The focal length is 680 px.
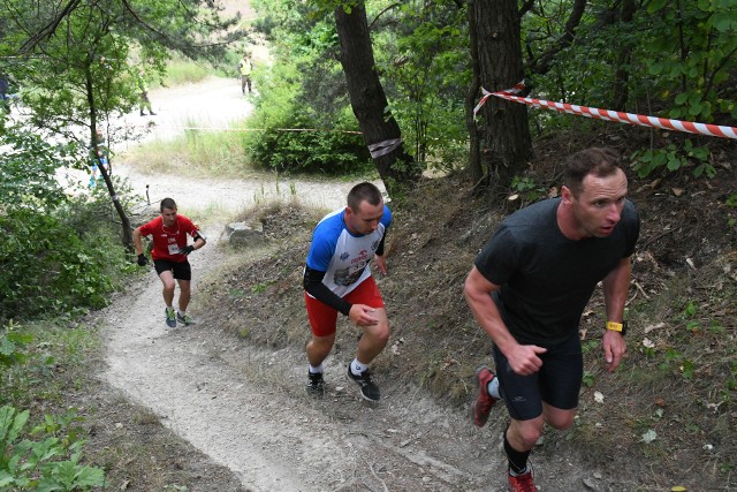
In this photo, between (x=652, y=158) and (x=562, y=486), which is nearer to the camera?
(x=562, y=486)

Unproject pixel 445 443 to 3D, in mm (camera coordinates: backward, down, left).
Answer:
(-5262, 1525, -593)

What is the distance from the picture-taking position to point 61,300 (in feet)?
36.8

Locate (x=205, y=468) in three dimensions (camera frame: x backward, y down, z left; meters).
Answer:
(-4.91, 1.61, 1.18)

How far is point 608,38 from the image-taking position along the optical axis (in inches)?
266

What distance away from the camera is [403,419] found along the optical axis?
571 centimetres

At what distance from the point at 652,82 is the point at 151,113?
22310 mm

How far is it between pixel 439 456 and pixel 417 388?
92cm

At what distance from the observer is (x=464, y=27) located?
9.79 metres

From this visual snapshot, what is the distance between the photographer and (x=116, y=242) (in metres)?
15.1

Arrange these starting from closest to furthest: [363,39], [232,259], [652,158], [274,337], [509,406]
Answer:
[509,406]
[652,158]
[274,337]
[363,39]
[232,259]

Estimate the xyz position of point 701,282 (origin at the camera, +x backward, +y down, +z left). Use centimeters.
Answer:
(-525, 28, -258)

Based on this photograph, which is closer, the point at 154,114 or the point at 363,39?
the point at 363,39

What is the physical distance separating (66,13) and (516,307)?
30.5ft

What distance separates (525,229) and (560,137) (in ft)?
14.9

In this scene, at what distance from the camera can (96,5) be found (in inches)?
452

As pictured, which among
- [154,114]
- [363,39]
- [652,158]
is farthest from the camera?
[154,114]

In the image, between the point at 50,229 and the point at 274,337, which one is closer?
the point at 274,337

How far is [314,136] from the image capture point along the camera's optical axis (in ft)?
68.4

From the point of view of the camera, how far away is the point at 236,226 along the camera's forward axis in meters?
13.7

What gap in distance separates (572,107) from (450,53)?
8.77ft

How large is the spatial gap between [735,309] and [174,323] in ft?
23.0

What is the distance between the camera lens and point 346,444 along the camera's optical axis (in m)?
5.38
